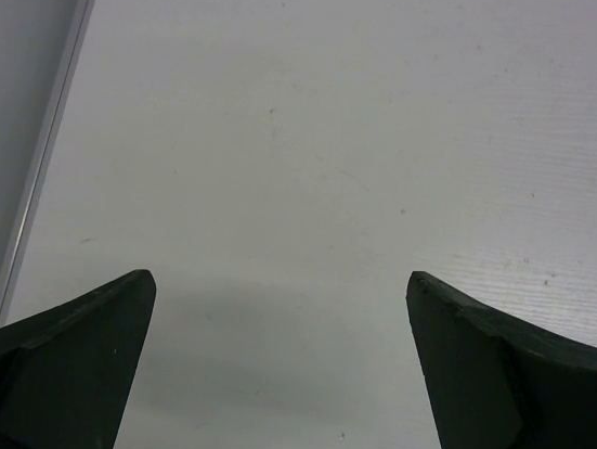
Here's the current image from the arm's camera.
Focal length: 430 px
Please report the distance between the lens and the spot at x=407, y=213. 293 millimeters.
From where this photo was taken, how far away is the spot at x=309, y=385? 277 millimeters.
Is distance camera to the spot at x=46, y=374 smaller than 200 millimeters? Yep.
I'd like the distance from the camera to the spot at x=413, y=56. 318 millimeters.
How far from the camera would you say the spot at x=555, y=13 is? 309 millimeters.
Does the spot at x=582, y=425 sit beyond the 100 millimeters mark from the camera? Nope.
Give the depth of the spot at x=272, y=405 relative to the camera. 277 millimeters.
